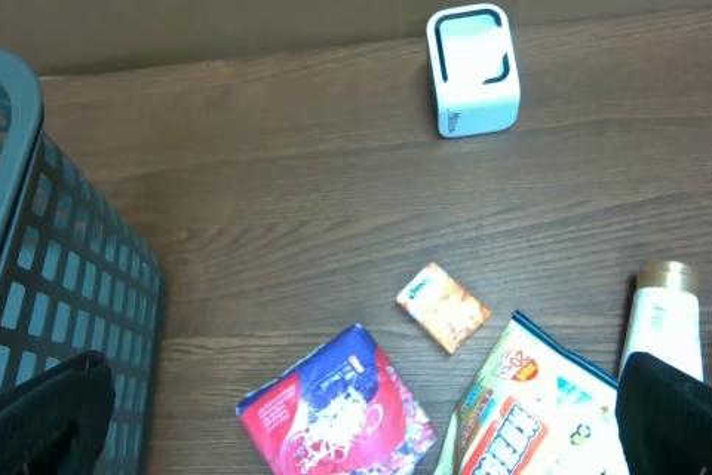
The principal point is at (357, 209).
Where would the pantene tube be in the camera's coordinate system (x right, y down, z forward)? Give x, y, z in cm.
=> (26.8, 10.1, 41.9)
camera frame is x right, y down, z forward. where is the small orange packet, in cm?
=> (7.6, 8.6, 46.1)
